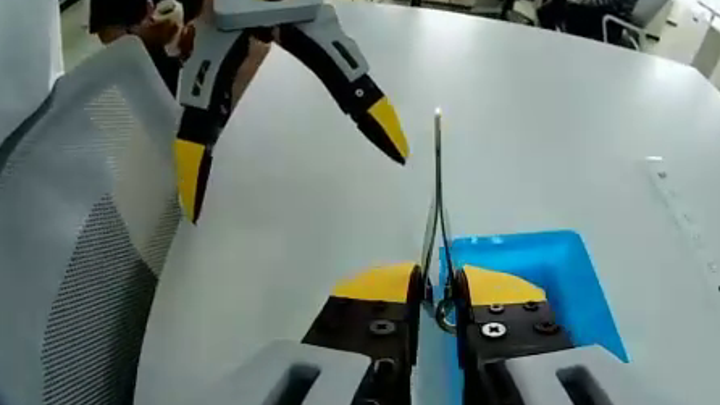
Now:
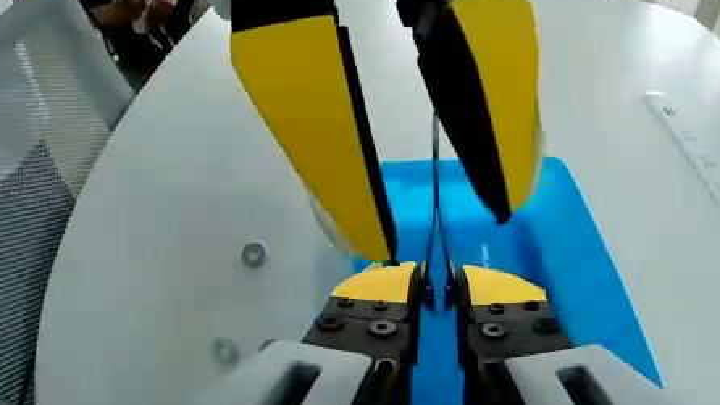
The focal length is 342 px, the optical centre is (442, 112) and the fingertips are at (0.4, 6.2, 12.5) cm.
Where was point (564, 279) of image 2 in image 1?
[566, 312]
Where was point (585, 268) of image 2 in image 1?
[584, 307]
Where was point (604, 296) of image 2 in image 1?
[597, 327]
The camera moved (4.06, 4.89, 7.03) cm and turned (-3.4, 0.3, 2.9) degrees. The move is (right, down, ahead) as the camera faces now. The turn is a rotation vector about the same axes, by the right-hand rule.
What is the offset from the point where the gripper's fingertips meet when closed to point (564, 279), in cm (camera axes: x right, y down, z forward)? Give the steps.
Same point in image 1: (566, 312)
Lens distortion: too large to triangulate
Depth by eye ≈ 17.1 cm
Right of the camera ≈ 7.0 cm
Down from the camera ≈ 9.7 cm
Offset = (right, down, depth) - fingertips = (7.0, 9.7, 17.1) - (0.4, 6.2, 12.5) = (6.6, 3.5, 4.6) cm
Is that point where the fingertips would close? no
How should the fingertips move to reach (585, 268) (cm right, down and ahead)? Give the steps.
Same point in image 1: (584, 307)
Lens distortion: too large to triangulate
Depth by eye ≈ 15.7 cm
Right of the camera ≈ 7.6 cm
Down from the camera ≈ 8.3 cm
Offset = (right, down, depth) - fingertips = (7.6, 8.3, 15.7) - (0.4, 6.2, 12.5) = (7.2, 2.1, 3.2) cm
Is that point where the fingertips would close? no
